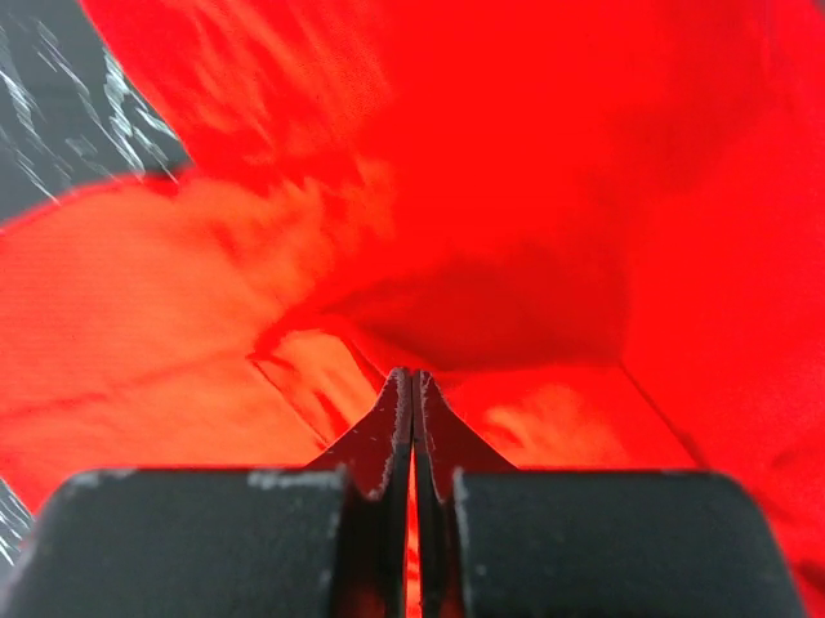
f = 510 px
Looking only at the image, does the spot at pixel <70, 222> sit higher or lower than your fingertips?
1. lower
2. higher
2
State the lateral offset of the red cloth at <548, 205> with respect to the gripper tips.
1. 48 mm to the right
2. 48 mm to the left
1
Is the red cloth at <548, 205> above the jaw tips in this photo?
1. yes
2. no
1
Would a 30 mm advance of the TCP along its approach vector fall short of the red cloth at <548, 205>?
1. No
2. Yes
2
